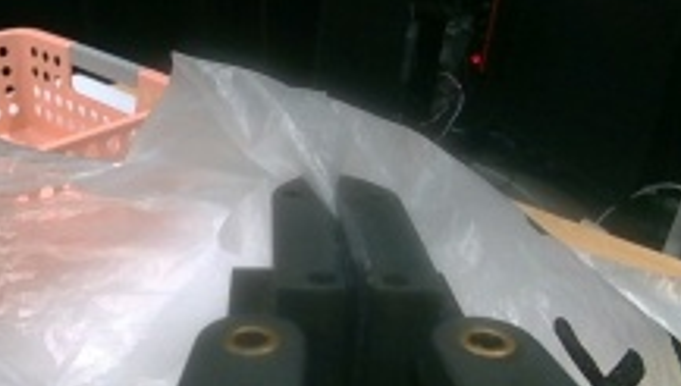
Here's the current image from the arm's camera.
Depth reading at pixel [409, 61]?
Options: 2.89 meters | 1.85 meters

1.85 meters

Which has the larger depth value, pixel [600, 4] or pixel [299, 218]?
Options: pixel [600, 4] | pixel [299, 218]

pixel [600, 4]

Pixel [487, 152] or pixel [622, 48], farther from camera?
Options: pixel [622, 48] | pixel [487, 152]

pixel [487, 152]

Depth of pixel [14, 7] from the viewer?
Options: 1.24 meters | 0.76 meters

1.24 meters

Can you tell how far pixel [657, 196] is from the camera?
Options: 1.67 meters | 0.48 meters | 0.90 meters

1.67 meters

how far pixel [409, 61] from pixel [657, 196]
Options: 0.43 meters | 0.69 meters | 1.08 meters | 0.27 meters

0.69 meters

